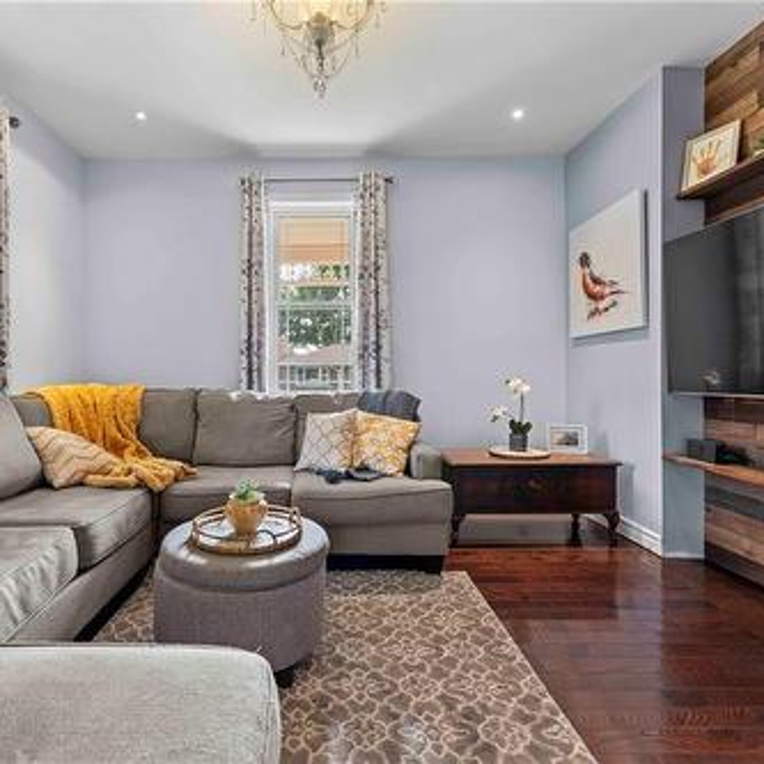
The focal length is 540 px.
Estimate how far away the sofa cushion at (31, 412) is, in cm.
293.3
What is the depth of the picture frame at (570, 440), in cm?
357.6
